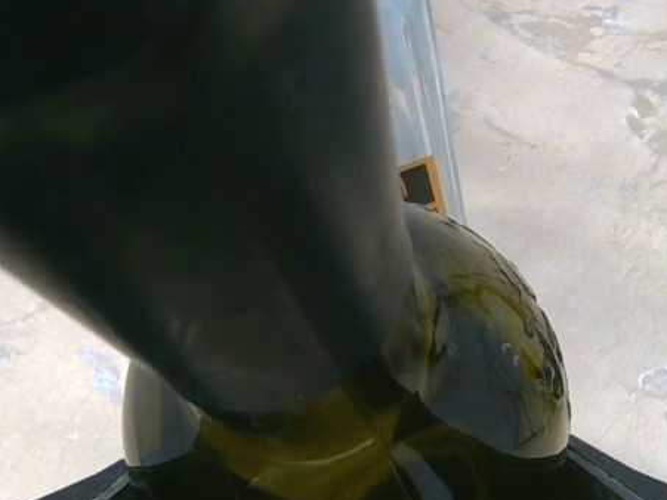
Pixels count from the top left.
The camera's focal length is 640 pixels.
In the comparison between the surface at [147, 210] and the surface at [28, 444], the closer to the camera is the surface at [147, 210].
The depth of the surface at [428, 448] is 3.4 inches.
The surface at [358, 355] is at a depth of 3.1 inches.
